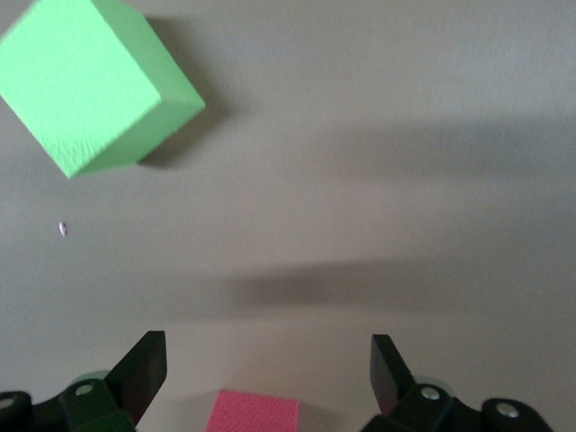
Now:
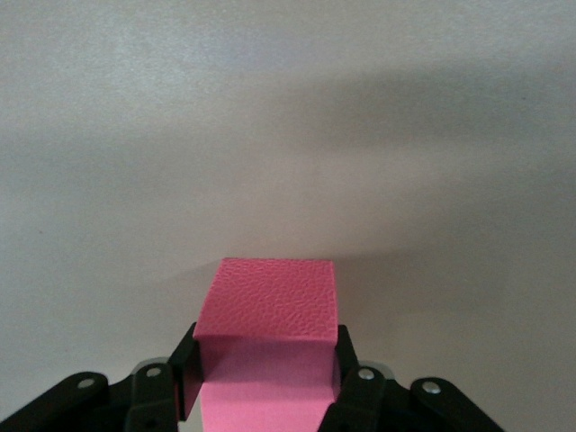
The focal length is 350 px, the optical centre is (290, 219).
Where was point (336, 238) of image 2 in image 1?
[305, 383]
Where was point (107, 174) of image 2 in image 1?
[147, 324]
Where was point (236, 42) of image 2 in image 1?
[246, 258]
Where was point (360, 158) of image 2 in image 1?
[325, 334]
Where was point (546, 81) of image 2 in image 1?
[450, 301]
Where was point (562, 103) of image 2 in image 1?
[461, 314]
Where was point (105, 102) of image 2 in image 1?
[154, 281]
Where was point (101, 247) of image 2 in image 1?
hidden
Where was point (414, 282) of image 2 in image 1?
[362, 419]
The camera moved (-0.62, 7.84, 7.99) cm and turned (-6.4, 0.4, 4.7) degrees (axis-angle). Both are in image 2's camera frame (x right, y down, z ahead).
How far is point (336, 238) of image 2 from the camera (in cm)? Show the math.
Match in image 1: (305, 383)
Lens distortion: small
Corrected for the turn = (305, 383) rotated by (6.4, -0.4, -4.7) degrees = (313, 336)
Disparity in y = 336 − 238 = 98 px
Pixels from centre = 336 − 219 = 117 px
Depth = (focal length × move down − pixels from centre × move ahead) ÷ disparity = (350 × 7.84 − 117 × 7.99) ÷ 98 = (2744 − 934.83) ÷ 98 = 1809.17 ÷ 98 = 18.5 cm
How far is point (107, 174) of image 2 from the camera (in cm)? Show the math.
Match in image 1: (147, 324)
Lens distortion: small
Corrected for the turn = (147, 324) rotated by (6.4, -0.4, -4.7) degrees = (156, 294)
Disparity in y = 294 − 174 = 120 px
Pixels from centre = 294 − 219 = 75 px
Depth = (focal length × move down − pixels from centre × move ahead) ÷ disparity = (350 × 7.84 − 75 × 7.99) ÷ 120 = (2744 − 599.25) ÷ 120 = 2144.75 ÷ 120 = 17.9 cm
